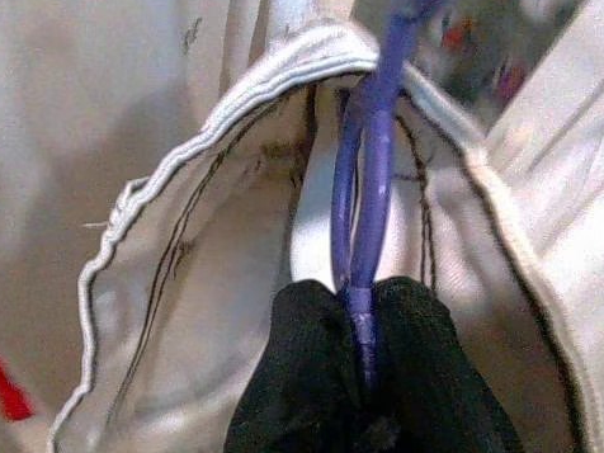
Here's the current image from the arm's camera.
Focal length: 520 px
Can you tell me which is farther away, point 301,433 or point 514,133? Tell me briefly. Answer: Point 514,133, I'd say.
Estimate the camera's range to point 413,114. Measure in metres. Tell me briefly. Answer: Maybe 0.092 meters.
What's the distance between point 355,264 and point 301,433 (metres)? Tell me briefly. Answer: Roughly 0.036 meters in a straight line.
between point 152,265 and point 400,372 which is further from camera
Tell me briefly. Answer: Probably point 152,265.
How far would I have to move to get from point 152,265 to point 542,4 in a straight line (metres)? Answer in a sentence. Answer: I'd say 0.538 meters.
